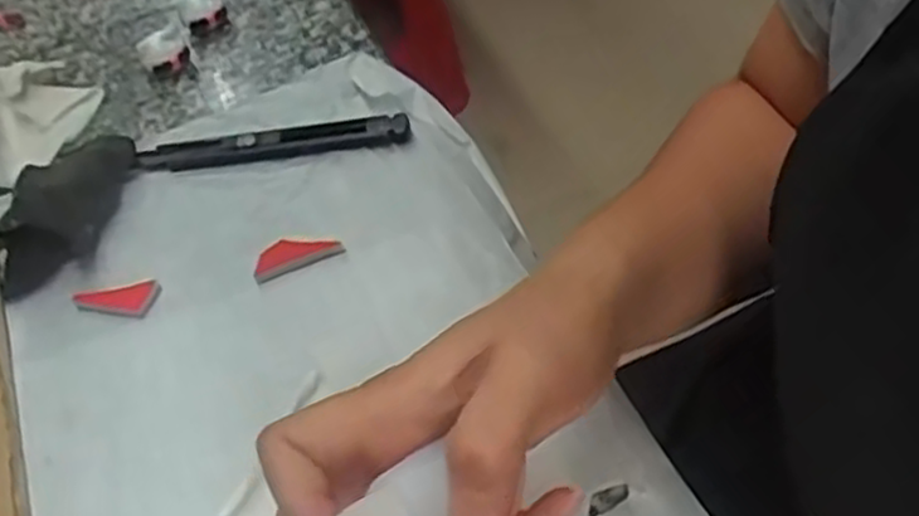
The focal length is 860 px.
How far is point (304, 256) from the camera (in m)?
0.366
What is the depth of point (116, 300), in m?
0.367
